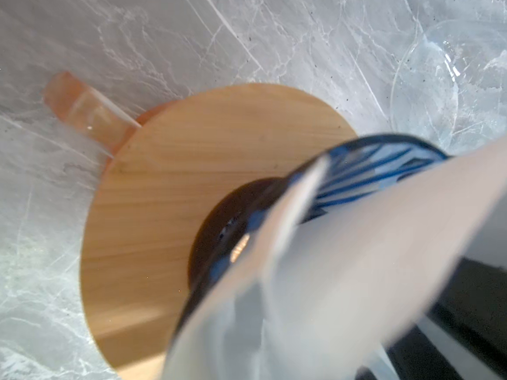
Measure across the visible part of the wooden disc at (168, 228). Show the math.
Real span: about 9.2 cm
Edges: (89, 328), (283, 86)
Span in pixels = sqrt((283 - 89)^2 + (328 - 86)^2) = 310 px
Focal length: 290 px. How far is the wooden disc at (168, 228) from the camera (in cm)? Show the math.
Distance = focal length * real span / span in pixels = 290 * 9.2 / 310 = 8.6 cm
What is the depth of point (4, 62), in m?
0.13
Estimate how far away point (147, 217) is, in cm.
8.8
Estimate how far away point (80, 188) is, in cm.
15.9
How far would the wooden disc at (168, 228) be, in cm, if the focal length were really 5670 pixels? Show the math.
Distance = focal length * real span / span in pixels = 5670 * 9.2 / 310 = 168.3 cm
